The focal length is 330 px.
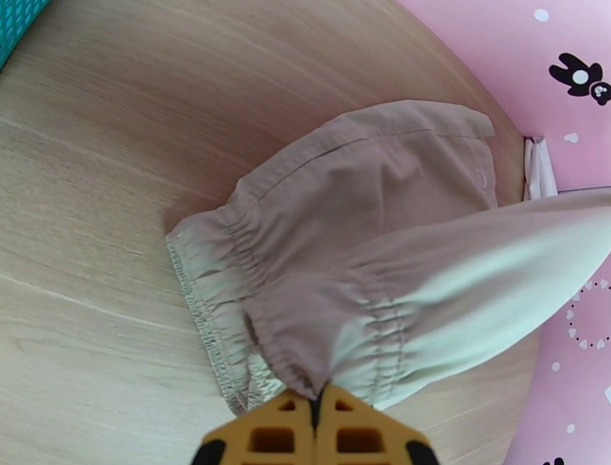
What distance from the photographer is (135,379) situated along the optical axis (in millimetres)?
176

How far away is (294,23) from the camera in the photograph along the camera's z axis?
253 millimetres

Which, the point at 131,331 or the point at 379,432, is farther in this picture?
the point at 131,331

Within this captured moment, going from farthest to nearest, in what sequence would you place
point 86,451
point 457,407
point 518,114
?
point 518,114, point 457,407, point 86,451

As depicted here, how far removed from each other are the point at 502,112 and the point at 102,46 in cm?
58.5

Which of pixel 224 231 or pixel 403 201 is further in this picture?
pixel 403 201

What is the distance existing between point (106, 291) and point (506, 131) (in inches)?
23.73

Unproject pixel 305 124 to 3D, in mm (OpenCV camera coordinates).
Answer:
(0, -85, 254)

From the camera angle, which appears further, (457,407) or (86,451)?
(457,407)

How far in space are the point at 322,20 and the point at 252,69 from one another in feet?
0.34

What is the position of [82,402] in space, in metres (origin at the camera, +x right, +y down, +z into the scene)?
(-0.146, 0.110, 0.153)

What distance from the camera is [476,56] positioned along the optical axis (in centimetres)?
39.3

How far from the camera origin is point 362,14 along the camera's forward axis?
0.30m

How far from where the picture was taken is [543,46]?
1.023 ft

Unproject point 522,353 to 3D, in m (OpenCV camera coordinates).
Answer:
(0.416, 0.231, 0.495)

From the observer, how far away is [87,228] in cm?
16.8

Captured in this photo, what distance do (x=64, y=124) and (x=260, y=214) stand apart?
0.15m

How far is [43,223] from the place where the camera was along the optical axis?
0.496ft

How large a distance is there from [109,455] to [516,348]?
610mm

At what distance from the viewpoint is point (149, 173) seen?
7.51 inches

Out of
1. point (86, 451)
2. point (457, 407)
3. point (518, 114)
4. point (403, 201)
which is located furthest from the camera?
point (518, 114)

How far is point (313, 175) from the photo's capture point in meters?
0.23
